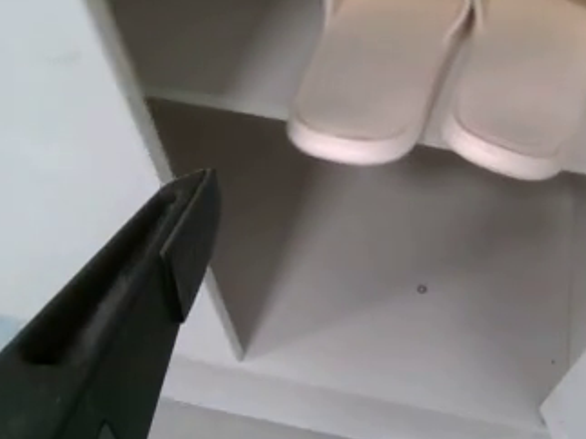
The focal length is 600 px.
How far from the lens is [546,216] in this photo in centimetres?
55.5

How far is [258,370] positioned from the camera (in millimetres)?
512

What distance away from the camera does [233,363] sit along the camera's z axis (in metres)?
0.52

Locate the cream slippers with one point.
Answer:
[523, 71]

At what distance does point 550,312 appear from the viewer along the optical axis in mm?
506

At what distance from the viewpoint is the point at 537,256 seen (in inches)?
21.04

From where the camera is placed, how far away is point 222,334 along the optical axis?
1.609 ft
